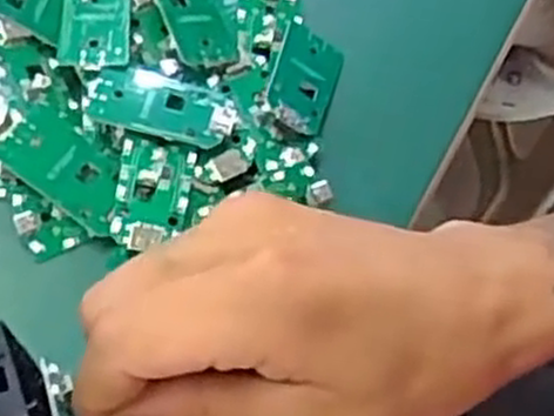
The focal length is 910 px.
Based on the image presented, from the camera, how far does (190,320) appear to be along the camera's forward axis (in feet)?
0.724

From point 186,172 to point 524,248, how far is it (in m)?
0.157

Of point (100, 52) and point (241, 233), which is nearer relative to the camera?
point (241, 233)

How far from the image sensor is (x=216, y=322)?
0.719 feet

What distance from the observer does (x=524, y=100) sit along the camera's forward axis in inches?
44.74

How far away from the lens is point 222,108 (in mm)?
405

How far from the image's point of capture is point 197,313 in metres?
0.221

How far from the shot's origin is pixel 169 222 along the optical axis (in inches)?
14.93

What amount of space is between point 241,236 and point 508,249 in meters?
0.095

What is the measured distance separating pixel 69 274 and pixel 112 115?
0.070 meters

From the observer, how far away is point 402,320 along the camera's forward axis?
0.237 m

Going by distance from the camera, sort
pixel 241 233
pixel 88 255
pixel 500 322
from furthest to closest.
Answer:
pixel 88 255, pixel 500 322, pixel 241 233

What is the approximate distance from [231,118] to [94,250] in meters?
0.084

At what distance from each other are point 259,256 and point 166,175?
171 millimetres

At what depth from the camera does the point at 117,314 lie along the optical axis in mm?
231

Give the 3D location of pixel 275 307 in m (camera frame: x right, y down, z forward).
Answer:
(-0.001, 0.023, 0.220)

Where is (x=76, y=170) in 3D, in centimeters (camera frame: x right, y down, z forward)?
(-8.5, -1.6, 38.0)

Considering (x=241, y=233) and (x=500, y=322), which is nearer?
(x=241, y=233)

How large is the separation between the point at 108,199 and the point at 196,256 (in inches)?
5.96

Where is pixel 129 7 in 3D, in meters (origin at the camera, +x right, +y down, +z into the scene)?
(-0.068, -0.092, 0.410)

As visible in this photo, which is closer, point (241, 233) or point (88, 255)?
point (241, 233)

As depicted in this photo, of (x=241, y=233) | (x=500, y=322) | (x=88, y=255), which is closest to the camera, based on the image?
(x=241, y=233)

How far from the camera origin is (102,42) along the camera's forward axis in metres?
0.403
